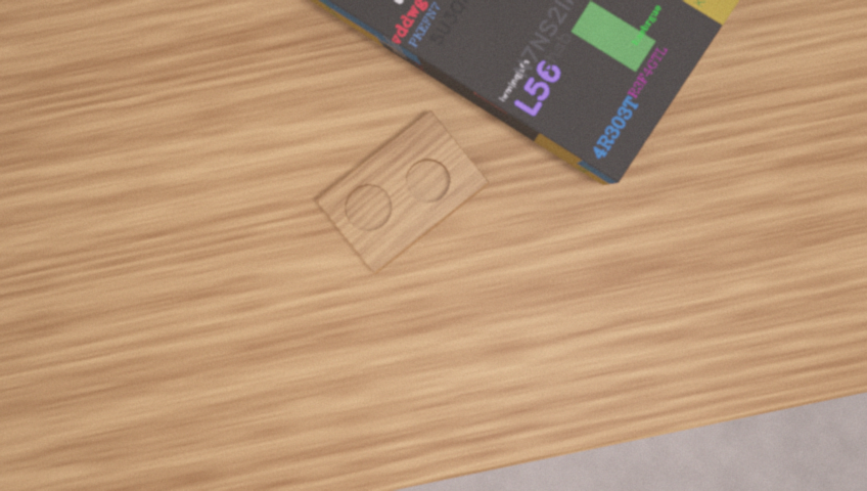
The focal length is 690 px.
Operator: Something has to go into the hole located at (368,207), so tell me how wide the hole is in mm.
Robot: 20
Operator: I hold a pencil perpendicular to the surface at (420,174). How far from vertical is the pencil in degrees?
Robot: 0
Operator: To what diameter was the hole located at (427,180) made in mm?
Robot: 18
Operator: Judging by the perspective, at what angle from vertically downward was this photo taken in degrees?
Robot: 4
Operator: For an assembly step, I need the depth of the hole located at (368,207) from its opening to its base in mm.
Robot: 4
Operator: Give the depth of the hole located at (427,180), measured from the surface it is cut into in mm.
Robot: 5
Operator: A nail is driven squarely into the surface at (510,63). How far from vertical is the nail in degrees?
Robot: 9
